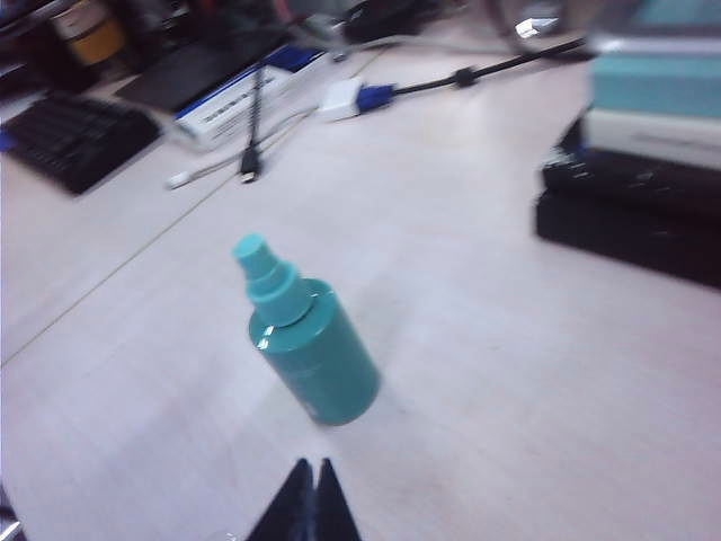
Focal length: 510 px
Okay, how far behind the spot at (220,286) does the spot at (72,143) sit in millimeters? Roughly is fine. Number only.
251
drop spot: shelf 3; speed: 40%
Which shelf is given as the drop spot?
The drop spot is shelf 3.
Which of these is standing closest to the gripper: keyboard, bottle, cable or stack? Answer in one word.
Bottle
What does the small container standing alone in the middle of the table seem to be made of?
Plastic
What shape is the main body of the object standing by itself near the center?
Its body is a cylinder.
